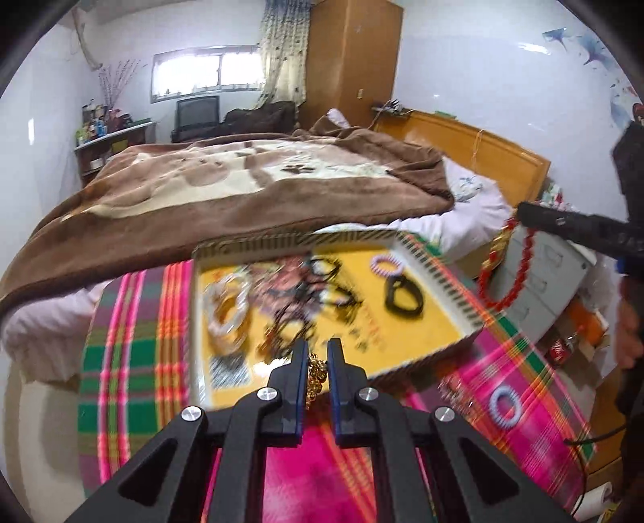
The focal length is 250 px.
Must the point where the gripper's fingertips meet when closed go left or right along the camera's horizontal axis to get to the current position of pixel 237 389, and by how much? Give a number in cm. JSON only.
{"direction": "left", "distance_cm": 7.6}

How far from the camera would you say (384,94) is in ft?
5.42

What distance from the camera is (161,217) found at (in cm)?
50.8

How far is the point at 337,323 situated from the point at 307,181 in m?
0.63

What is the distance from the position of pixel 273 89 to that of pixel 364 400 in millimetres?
2731

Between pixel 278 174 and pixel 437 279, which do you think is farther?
pixel 278 174

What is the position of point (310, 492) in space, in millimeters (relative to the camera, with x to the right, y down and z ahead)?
(-7, 166, 143)

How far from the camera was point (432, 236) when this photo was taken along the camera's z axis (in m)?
0.64

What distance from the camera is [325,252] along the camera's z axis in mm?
385

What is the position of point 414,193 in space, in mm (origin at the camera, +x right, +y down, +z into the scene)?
(364, -337, 853)

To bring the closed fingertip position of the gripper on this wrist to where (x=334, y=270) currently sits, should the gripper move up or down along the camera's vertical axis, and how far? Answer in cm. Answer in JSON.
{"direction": "up", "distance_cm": 5.0}

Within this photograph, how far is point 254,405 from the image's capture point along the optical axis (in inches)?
2.81

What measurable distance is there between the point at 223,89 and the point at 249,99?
0.30m

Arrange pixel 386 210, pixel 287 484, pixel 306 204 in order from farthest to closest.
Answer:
1. pixel 386 210
2. pixel 306 204
3. pixel 287 484

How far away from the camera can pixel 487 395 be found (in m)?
0.21

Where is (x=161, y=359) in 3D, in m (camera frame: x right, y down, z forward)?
(-0.167, 0.083, 0.214)

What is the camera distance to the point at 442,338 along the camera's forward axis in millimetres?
277

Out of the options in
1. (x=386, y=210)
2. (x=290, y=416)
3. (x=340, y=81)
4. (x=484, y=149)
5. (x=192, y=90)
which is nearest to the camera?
(x=290, y=416)

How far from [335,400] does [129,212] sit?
26.99 inches

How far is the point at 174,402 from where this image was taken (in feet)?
0.60

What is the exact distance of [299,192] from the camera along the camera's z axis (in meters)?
0.71

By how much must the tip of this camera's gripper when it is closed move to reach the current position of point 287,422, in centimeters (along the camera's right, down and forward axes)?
(-1.0, 1.0, -6.1)

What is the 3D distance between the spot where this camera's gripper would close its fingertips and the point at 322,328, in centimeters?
14.1

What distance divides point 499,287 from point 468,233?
1.443 feet

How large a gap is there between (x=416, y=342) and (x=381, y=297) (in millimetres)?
79

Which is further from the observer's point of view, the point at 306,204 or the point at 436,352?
the point at 306,204

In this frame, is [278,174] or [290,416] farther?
[278,174]
